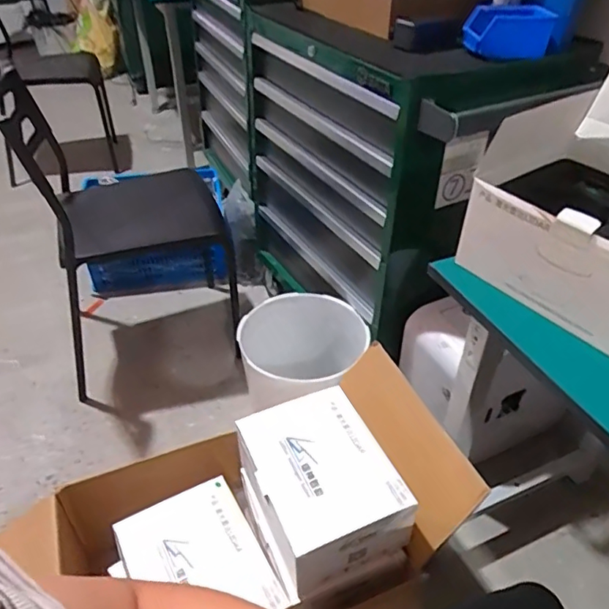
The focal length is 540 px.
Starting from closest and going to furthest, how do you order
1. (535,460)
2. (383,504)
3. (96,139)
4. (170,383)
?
1. (383,504)
2. (535,460)
3. (170,383)
4. (96,139)

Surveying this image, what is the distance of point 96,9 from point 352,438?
84.21 inches

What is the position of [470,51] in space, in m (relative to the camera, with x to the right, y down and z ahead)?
(0.292, -0.445, 0.961)

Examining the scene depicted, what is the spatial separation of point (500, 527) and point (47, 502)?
936 millimetres

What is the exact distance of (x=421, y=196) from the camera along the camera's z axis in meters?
1.011

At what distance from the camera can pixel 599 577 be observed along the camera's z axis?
1137mm

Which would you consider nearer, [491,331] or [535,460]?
[491,331]

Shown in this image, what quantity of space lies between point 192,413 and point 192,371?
0.426 feet

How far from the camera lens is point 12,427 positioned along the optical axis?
1.436 metres

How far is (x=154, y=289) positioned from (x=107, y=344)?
276mm

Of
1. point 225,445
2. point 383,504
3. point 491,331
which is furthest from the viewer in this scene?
point 225,445

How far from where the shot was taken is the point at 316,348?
137.1cm

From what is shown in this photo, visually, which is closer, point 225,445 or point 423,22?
point 423,22

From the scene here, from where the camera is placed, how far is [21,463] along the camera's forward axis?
4.523 ft

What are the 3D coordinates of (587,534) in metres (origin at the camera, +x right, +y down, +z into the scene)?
(0.626, 0.509, 1.200)

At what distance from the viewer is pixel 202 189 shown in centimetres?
140.0

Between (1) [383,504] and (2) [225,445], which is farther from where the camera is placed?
(2) [225,445]

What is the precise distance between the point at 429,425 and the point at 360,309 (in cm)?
55.6

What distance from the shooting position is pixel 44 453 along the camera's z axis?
1394mm

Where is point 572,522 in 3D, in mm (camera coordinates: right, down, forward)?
(597, 487, 1209)

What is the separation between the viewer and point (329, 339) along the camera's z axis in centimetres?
136.2

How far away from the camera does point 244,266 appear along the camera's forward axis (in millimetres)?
1764

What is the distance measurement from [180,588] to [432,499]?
22.70 inches
